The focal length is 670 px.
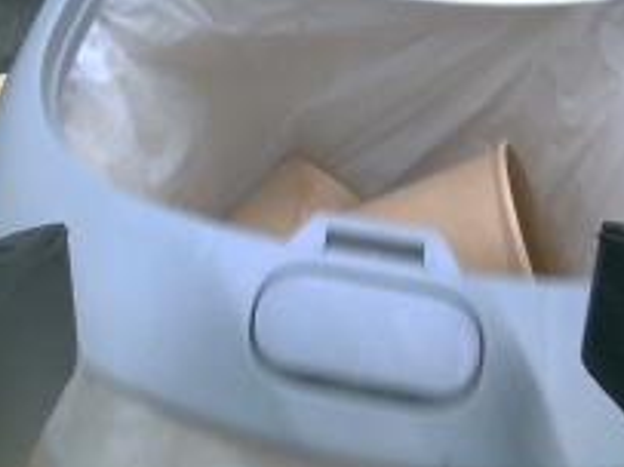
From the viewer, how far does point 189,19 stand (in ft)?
0.731

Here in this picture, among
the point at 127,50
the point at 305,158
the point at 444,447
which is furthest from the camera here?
the point at 305,158

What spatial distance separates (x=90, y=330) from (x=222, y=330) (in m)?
0.025

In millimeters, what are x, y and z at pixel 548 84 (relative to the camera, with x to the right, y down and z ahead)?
(91, -58, 262)

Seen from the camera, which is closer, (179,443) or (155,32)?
(179,443)

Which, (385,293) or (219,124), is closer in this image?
(385,293)

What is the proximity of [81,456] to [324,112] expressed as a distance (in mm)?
203

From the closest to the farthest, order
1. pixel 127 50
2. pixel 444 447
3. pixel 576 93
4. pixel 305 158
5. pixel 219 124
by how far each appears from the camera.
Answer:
pixel 444 447 → pixel 127 50 → pixel 576 93 → pixel 219 124 → pixel 305 158

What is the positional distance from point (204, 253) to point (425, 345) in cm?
4.4

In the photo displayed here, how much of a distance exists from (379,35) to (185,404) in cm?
18.2

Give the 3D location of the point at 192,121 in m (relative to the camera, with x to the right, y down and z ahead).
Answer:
(-0.049, -0.046, 0.267)

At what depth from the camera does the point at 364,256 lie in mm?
131

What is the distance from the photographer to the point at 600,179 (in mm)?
244

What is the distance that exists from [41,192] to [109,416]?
0.048m

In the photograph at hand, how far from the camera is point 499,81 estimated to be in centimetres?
27.5

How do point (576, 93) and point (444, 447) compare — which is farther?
point (576, 93)

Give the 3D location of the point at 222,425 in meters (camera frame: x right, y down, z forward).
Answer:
(-0.016, 0.033, 0.115)

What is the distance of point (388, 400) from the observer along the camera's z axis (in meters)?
0.117

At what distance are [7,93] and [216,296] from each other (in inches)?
2.99

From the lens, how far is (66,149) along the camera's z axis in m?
0.139

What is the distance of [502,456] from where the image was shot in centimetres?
11.5

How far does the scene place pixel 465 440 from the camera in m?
0.115

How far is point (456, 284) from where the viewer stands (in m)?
0.126
